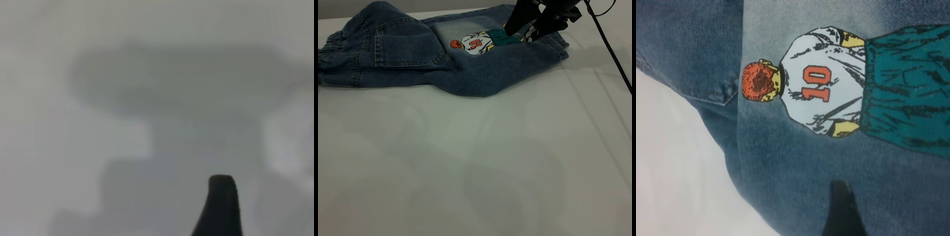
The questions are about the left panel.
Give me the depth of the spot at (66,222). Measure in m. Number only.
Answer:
0.172
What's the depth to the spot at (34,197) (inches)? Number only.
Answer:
6.8
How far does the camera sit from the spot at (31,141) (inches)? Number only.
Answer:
6.9
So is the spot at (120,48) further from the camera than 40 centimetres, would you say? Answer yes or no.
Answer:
no
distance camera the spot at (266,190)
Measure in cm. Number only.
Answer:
17.6
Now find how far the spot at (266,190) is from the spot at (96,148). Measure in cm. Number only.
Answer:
7.4
